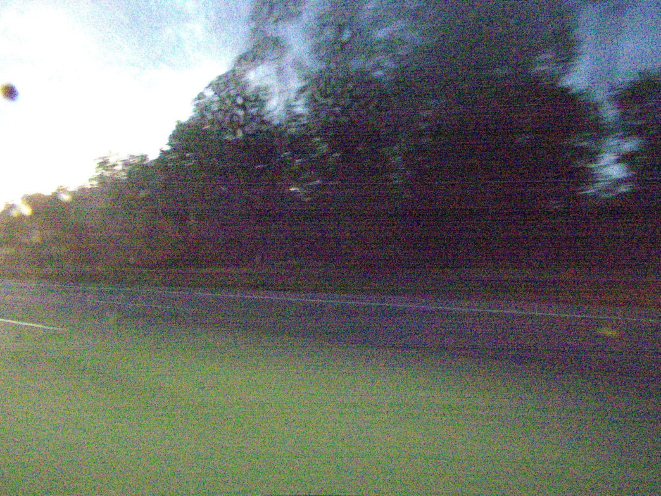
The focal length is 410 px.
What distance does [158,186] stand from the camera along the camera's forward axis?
56358 mm

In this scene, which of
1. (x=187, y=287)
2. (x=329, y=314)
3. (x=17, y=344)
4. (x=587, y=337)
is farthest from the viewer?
(x=187, y=287)

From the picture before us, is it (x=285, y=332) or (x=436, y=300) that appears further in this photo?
(x=436, y=300)

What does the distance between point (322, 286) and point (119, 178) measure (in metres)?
46.9

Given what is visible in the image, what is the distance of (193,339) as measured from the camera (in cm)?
751

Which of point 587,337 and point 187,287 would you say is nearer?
point 587,337

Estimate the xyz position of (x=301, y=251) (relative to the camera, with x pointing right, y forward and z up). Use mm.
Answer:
(-2646, 36366, -332)

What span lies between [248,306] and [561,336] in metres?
8.55

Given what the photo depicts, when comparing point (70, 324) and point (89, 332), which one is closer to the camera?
point (89, 332)

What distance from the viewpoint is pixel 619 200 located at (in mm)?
56244

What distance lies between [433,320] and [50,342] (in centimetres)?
807

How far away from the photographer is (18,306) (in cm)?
1263

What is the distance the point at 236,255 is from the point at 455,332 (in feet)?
144

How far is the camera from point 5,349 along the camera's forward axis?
661cm

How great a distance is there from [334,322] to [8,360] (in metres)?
6.25

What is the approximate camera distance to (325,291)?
59.0 feet

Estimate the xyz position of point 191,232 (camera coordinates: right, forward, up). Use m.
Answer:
(-15.17, 43.51, 1.56)

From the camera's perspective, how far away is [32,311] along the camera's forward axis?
11361 millimetres

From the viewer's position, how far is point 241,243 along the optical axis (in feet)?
163

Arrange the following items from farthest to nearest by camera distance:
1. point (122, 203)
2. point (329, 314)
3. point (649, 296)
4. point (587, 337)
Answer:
point (122, 203)
point (649, 296)
point (329, 314)
point (587, 337)

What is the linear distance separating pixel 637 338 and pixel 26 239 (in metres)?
85.3

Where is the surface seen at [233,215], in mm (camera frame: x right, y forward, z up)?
(-11383, 47075, 3691)

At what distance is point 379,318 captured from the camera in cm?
1023
